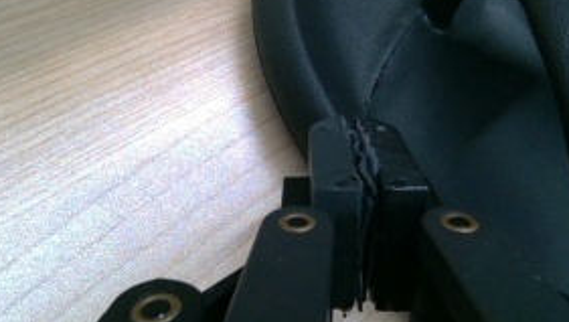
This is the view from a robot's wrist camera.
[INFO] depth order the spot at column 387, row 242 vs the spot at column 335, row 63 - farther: The spot at column 335, row 63
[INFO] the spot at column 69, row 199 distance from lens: 10.8 centimeters
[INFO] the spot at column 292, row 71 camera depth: 11.7 centimeters
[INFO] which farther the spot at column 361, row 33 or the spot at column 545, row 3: The spot at column 361, row 33
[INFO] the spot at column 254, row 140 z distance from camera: 12.8 centimeters
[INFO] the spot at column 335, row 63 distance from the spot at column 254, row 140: 3.2 centimeters
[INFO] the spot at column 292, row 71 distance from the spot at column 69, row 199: 6.4 centimeters
